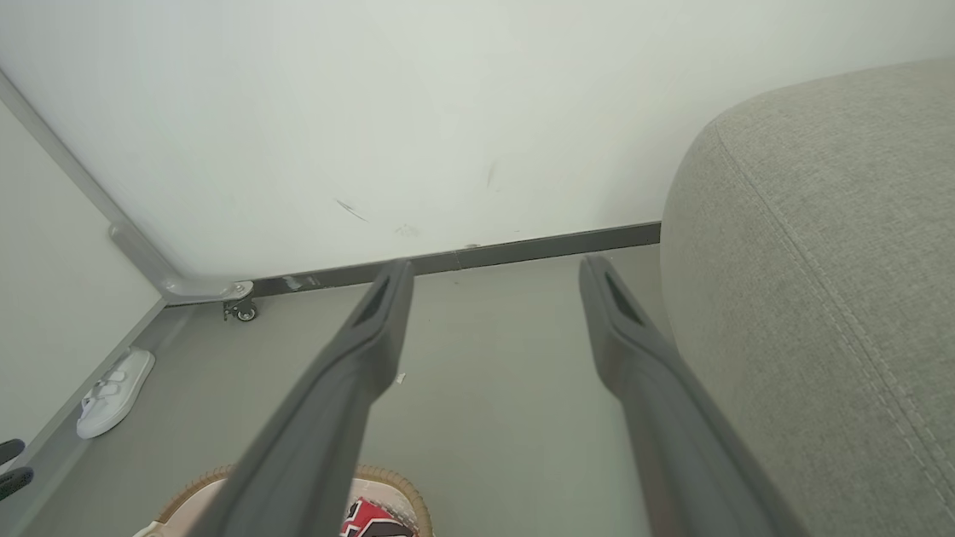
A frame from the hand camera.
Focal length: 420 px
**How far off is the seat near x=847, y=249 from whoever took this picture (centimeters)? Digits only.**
20.9

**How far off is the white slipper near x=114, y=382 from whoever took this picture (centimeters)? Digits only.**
74.1

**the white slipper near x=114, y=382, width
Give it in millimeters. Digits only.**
74

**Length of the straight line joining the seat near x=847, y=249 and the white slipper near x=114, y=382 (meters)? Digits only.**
1.017

